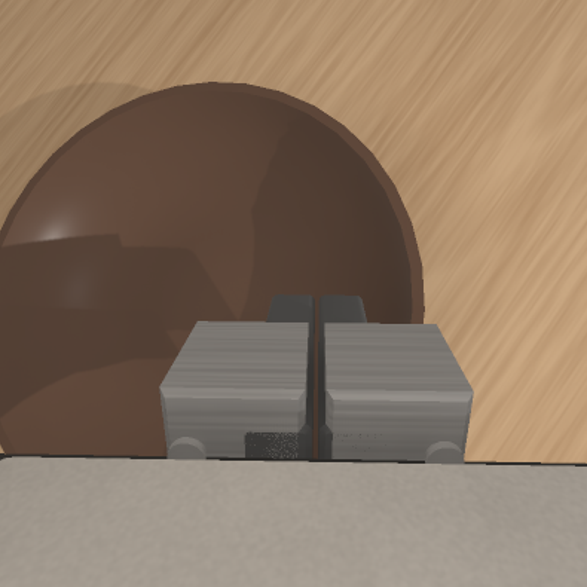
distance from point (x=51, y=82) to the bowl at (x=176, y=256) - 10 cm
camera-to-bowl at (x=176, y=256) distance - 16 cm
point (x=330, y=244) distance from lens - 14 cm
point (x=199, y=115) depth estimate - 14 cm
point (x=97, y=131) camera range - 14 cm
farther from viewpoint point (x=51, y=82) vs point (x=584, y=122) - point (x=51, y=82)
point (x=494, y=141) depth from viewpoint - 14 cm
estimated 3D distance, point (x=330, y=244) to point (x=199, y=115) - 6 cm
